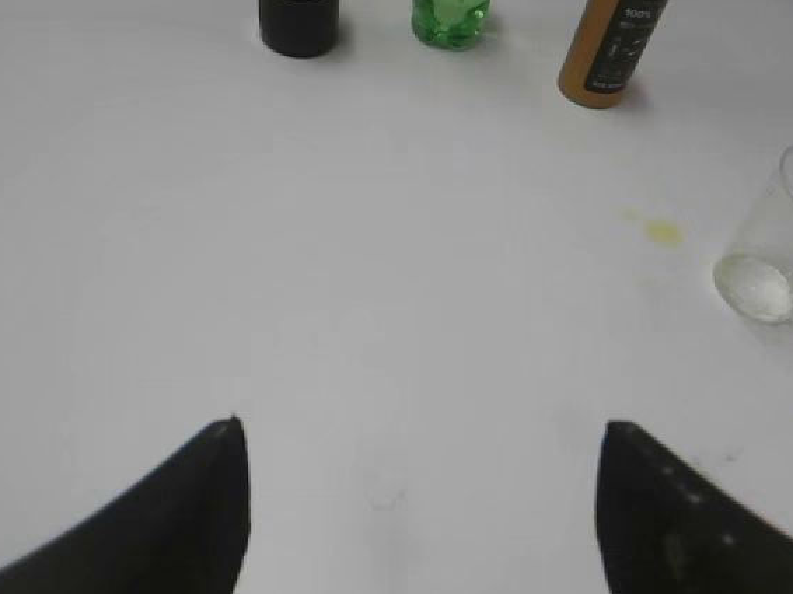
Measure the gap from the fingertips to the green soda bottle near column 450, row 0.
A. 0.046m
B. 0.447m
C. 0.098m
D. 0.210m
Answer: B
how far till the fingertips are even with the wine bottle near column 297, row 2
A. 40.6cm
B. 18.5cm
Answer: A
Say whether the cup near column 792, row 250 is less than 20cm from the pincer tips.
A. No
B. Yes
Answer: A
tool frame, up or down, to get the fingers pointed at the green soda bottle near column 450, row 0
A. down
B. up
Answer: B
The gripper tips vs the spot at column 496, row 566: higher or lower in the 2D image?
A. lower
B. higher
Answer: B
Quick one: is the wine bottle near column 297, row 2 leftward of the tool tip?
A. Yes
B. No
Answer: A
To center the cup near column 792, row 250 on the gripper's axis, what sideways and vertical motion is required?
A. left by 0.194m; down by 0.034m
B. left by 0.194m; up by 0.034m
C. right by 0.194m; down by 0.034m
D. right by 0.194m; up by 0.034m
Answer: C
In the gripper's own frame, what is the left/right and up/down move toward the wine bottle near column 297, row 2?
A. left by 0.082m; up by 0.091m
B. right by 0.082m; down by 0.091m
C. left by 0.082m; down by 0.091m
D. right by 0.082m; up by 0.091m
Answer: A
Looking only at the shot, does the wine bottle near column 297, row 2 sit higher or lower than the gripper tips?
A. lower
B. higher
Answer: B
